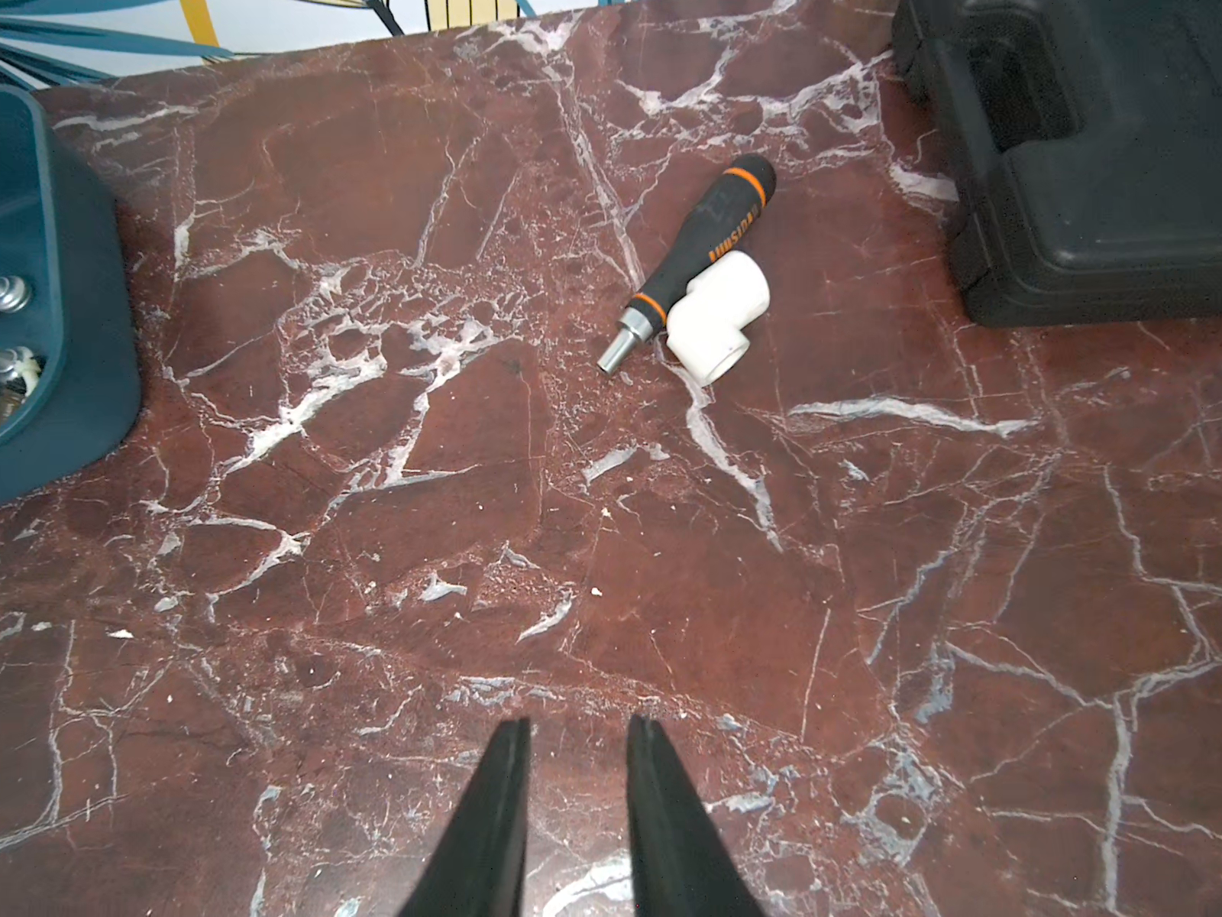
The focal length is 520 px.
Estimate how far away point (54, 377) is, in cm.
26.2
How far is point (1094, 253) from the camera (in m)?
0.24
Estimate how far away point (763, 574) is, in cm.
27.2
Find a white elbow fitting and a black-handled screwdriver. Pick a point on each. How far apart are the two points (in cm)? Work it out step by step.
White elbow fitting: pixel (727, 297), depth ≈ 28.2 cm
Black-handled screwdriver: pixel (742, 189), depth ≈ 29.8 cm
Gap across the image ≈ 6.5 cm
Depth gap = 29.8 - 28.2 = 1.6 cm
Distance = √(gap across the image² + depth gap²) = √(6.5² + 1.6²) = 6.7 cm
